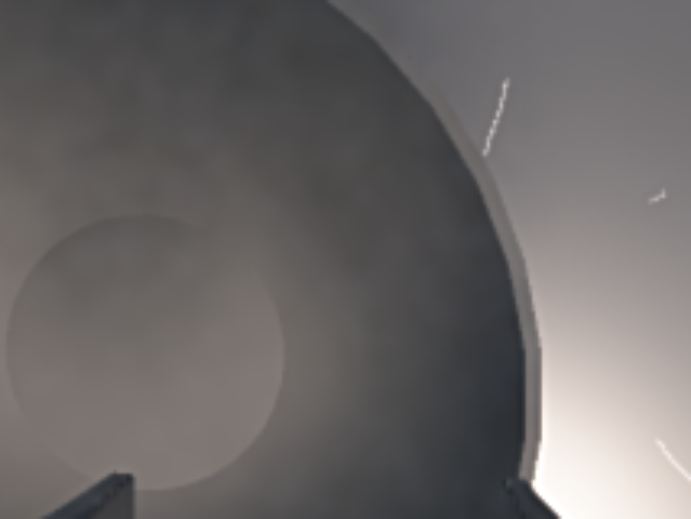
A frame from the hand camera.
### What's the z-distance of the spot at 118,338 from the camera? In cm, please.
21.0 centimetres

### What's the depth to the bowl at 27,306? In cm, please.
21.0 centimetres

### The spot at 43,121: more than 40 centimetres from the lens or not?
no

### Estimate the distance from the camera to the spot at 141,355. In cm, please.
20.9 centimetres

